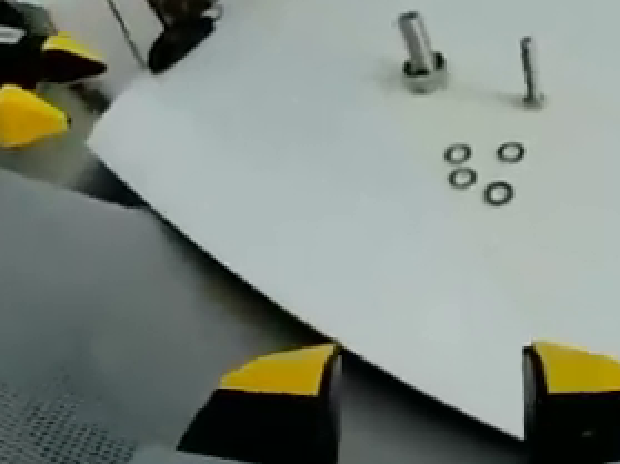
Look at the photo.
(1) Please tell me the depth of the surface at x=487, y=456 as seen from the camera.
Solution: 8.5 inches
(2) What's the depth to the surface at x=203, y=296?
Solution: 14.3 inches
(3) Could you estimate how far the surface at x=574, y=54 is from the camera?
Solution: 12.2 inches
(4) How far into the scene is the surface at x=496, y=176, counting from the camera?
Solution: 11.5 inches
(5) For this photo, is the surface at x=558, y=89 or the surface at x=78, y=1 closer to the camera?
Solution: the surface at x=558, y=89
(6) What is the depth value of the surface at x=438, y=7?
Solution: 16.4 inches
